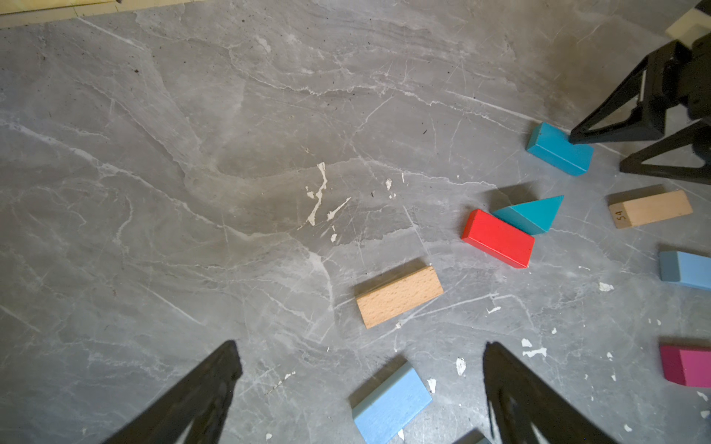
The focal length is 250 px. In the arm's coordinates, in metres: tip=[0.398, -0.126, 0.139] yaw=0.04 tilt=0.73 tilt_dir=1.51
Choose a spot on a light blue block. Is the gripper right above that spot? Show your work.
Light blue block: pixel (531, 216)
Where the gripper would land: (344, 316)
Gap right in the image ≈ 0.165 m
Gap up in the image ≈ 0.079 m
Image right, in the arm's axes = (cos(yaw), sin(yaw)) = (cos(0.04), sin(0.04)) = (0.999, 0.040)
Image up, in the arm's axes = (-sin(yaw), cos(yaw)) = (-0.040, 0.999)
Move = gap right × image right + gap up × image up = 0.165 × (0.999, 0.040) + 0.079 × (-0.040, 0.999) = (0.162, 0.086) m
Target = tip + move = (0.398, -0.126) + (0.162, 0.086) = (0.560, -0.040) m
Length of the move = √(0.162² + 0.086²) = 0.183 m
Lined up (within 0.02 m)? 0.183 ≥ 0.02, so no
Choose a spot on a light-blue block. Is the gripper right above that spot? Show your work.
Light-blue block: pixel (398, 400)
Where the gripper would land: (344, 316)
Gap right in the image ≈ 0.042 m
Gap up in the image ≈ -0.058 m
Image right, in the arm's axes = (cos(yaw), sin(yaw)) = (cos(0.04), sin(0.04)) = (0.999, 0.040)
Image up, in the arm's axes = (-sin(yaw), cos(yaw)) = (-0.040, 0.999)
Move = gap right × image right + gap up × image up = 0.042 × (0.999, 0.040) + (-0.058) × (-0.040, 0.999) = (0.044, -0.056) m
Target = tip + move = (0.398, -0.126) + (0.044, -0.056) = (0.442, -0.182) m
Length of the move = √(0.044² + (-0.056)²) = 0.071 m
Lined up (within 0.02 m)? 0.071 ≥ 0.02, so no
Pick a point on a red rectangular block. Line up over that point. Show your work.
Red rectangular block: pixel (500, 239)
Where the gripper would land: (344, 316)
Gap right in the image ≈ 0.143 m
Gap up in the image ≈ 0.062 m
Image right, in the arm's axes = (cos(yaw), sin(yaw)) = (cos(0.04), sin(0.04)) = (0.999, 0.040)
Image up, in the arm's axes = (-sin(yaw), cos(yaw)) = (-0.040, 0.999)
Move = gap right × image right + gap up × image up = 0.143 × (0.999, 0.040) + 0.062 × (-0.040, 0.999) = (0.140, 0.068) m
Target = tip + move = (0.398, -0.126) + (0.140, 0.068) = (0.538, -0.058) m
Length of the move = √(0.140² + 0.068²) = 0.156 m
Lined up to begin with (within 0.02 m)? 0.156 ≥ 0.02, so no
